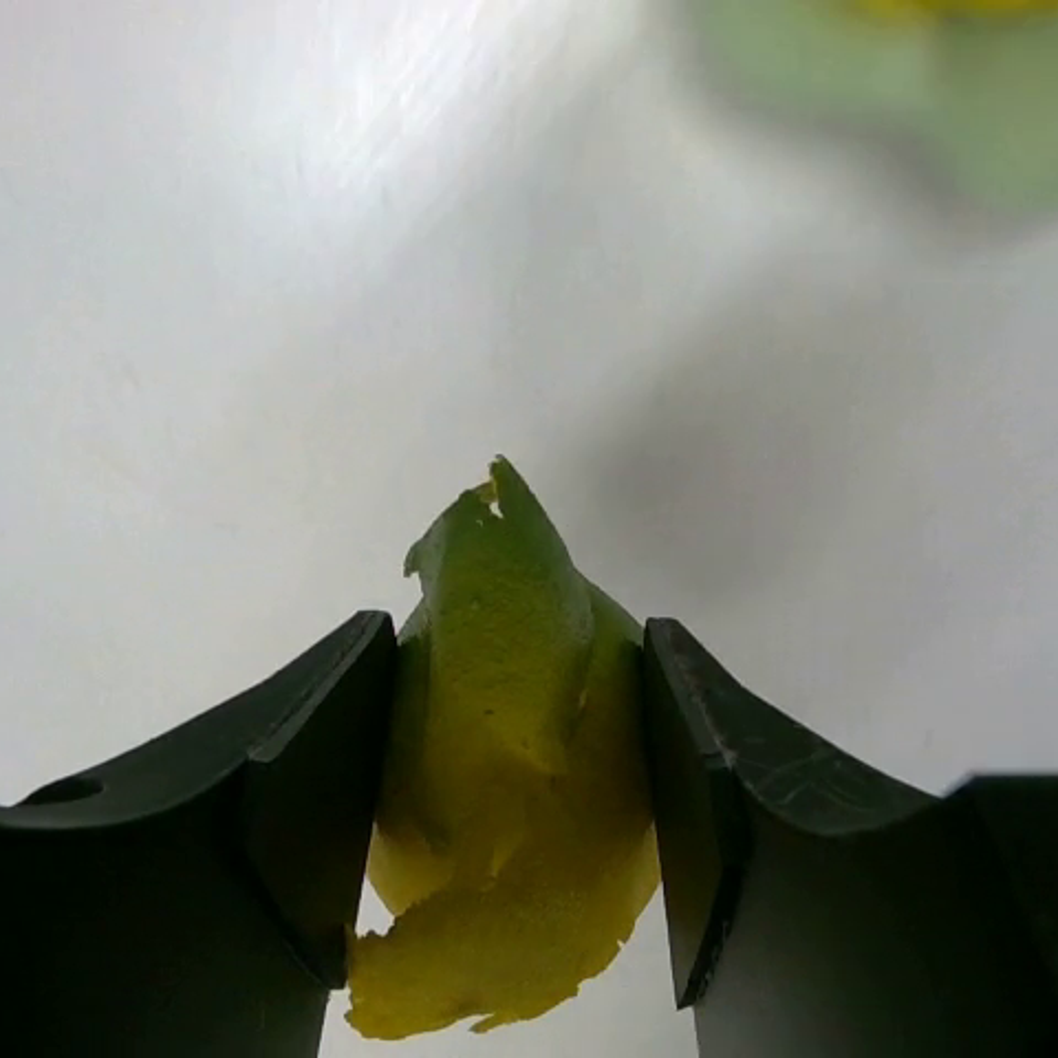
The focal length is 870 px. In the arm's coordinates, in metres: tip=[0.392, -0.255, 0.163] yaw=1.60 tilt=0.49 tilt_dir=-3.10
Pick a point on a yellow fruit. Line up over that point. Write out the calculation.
Yellow fruit: at (512, 854)
Spot straight below the gripper: (516, 634)
Offset right in the image ≈ 0.001 m
Offset up in the image ≈ -0.011 m
Image right, in the arm's axes = (cos(yaw), sin(yaw)) = (cos(1.60), sin(1.60)) = (-0.029, 1.000)
Image up, in the arm's axes = (-sin(yaw), cos(yaw)) = (-1.000, -0.029)
Move = offset right · image right + offset up · image up = 0.001 · (-0.029, 1.000) + (-0.011) · (-1.000, -0.029) = (0.011, 0.001) m
New position = tip + move = (0.392, -0.255) + (0.011, 0.001) = (0.403, -0.254) m
Length of the move = √(0.011² + 0.001²) = 0.011 m
Lined up before moving (within 0.02 m)? 0.011 < 0.02, so yes
